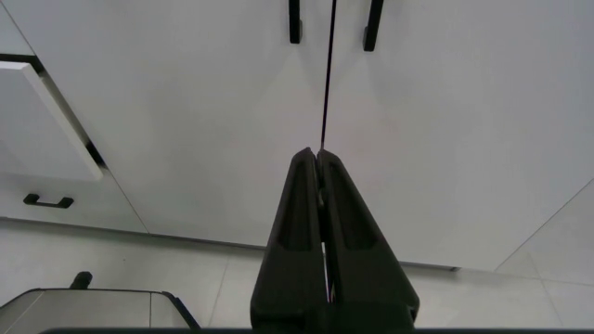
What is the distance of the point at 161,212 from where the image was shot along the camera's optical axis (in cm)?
66.3

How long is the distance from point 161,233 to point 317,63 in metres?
0.599

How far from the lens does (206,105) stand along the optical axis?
41.9cm

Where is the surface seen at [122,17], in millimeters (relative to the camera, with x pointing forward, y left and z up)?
(336, 195, 170)

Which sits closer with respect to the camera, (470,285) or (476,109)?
(476,109)

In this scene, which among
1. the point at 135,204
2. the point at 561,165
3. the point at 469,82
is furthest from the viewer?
the point at 135,204

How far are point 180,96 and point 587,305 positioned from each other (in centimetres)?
96.5

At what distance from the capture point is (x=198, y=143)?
0.478m

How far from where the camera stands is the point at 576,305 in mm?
687

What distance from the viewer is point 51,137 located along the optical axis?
51.6 cm

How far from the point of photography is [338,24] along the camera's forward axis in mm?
314

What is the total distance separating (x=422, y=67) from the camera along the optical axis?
1.112ft

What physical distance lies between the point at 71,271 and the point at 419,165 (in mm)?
826

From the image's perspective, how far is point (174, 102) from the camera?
0.422m

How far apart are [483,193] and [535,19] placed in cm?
28.6

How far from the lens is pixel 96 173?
57.5 centimetres

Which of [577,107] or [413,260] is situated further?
[413,260]

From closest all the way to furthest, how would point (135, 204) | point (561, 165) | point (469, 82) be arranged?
point (469, 82)
point (561, 165)
point (135, 204)

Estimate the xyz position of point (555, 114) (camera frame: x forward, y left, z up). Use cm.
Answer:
(36.8, -32.1, 6.6)

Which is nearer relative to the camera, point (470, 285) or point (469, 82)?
point (469, 82)

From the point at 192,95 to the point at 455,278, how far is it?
27.84 inches

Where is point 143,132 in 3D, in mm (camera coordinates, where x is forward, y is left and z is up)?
(475, 240, 57)

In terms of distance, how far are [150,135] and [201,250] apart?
384mm
